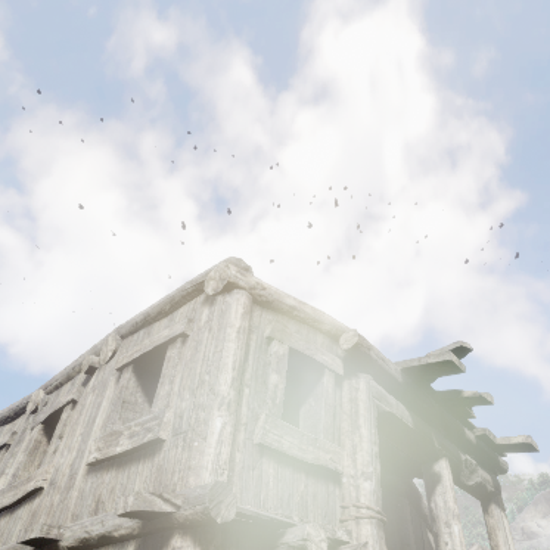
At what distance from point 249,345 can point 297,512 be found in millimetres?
1774

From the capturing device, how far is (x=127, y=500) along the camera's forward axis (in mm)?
3350

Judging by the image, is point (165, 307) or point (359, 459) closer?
point (359, 459)

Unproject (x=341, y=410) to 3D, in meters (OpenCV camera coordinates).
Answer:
(0.85, 1.76, 5.76)

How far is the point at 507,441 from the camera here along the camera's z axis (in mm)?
7681

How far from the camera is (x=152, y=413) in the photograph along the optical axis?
4.66 meters

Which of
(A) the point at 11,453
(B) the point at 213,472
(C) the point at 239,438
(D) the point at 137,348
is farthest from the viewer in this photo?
(A) the point at 11,453

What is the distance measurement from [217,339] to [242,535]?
1858 mm

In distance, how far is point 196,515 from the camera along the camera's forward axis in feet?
10.6

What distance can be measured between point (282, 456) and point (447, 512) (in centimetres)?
340

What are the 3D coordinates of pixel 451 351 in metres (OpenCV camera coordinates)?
(2.58, 1.15, 6.56)

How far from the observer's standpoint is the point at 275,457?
4.48m

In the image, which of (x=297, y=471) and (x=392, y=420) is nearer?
(x=297, y=471)

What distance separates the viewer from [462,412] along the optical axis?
7.22 meters

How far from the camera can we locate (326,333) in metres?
6.26

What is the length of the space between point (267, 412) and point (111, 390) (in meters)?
2.29

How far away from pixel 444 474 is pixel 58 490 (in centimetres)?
528

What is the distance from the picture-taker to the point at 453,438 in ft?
24.7

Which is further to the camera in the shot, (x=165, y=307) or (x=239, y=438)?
(x=165, y=307)

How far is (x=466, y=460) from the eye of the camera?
741 centimetres

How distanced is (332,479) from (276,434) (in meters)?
1.08

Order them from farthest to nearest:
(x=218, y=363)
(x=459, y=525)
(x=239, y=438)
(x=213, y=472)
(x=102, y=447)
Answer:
(x=459, y=525) > (x=102, y=447) > (x=218, y=363) > (x=239, y=438) > (x=213, y=472)

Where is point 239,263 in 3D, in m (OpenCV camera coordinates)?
(-0.40, -0.08, 5.84)
